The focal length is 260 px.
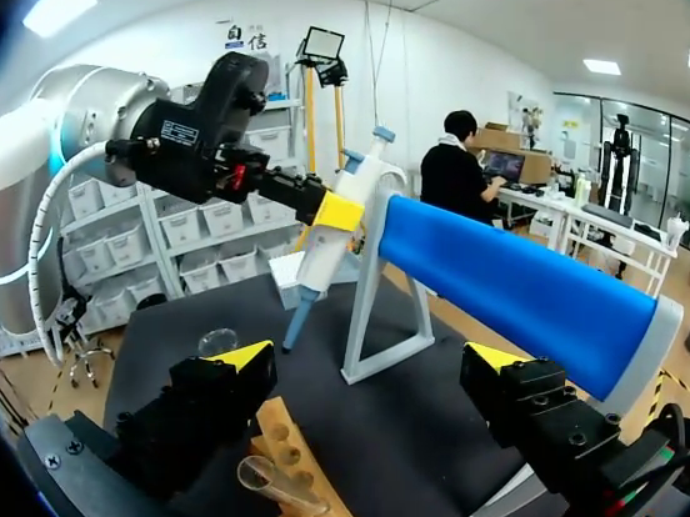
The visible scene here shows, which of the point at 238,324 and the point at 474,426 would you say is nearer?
the point at 474,426

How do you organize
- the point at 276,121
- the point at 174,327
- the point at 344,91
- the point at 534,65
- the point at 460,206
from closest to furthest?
the point at 174,327
the point at 460,206
the point at 276,121
the point at 344,91
the point at 534,65

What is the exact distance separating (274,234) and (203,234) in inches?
24.42

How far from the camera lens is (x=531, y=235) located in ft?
8.306

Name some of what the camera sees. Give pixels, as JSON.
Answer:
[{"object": "glass test tube", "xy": [271, 476]}, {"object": "wooden rack", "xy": [309, 491]}]

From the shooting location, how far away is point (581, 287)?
0.106m

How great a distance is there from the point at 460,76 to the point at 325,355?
3.502 meters

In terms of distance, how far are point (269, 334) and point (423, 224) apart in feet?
1.238

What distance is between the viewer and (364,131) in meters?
2.317

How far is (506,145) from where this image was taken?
2779mm

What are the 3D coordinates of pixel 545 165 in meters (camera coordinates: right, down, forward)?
(2.524, -1.190, 2.484)

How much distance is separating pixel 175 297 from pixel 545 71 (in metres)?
6.452

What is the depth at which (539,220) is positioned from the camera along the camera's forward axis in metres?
2.545

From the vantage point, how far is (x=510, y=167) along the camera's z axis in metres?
1.636

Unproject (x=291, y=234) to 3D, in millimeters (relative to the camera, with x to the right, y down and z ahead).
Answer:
(-450, -204, 2193)

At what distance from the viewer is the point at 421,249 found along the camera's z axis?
0.232m

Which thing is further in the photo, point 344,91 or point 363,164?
point 344,91

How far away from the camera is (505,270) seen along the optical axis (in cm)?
15.6
